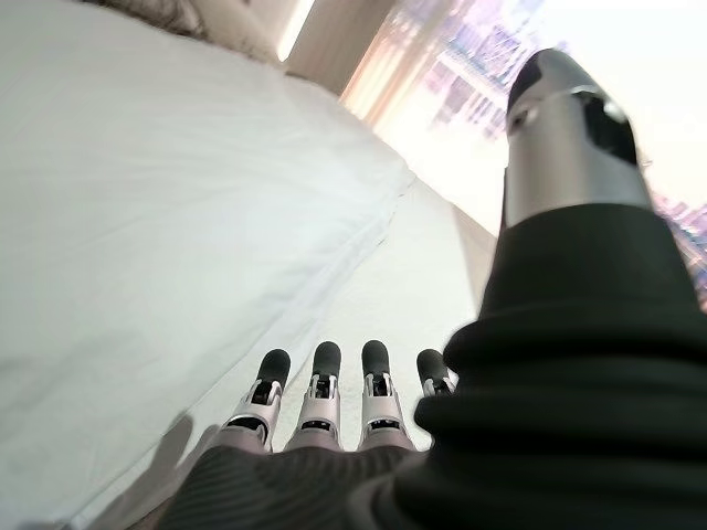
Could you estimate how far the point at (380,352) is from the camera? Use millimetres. The point at (380,352) sits about 145 millimetres away.
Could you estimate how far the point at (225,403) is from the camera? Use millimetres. The point at (225,403) sits about 274 millimetres away.
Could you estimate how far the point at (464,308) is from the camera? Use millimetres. The point at (464,308) sits about 587 millimetres away.
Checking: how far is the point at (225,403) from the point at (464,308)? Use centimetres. Best guess: 43.3 centimetres.
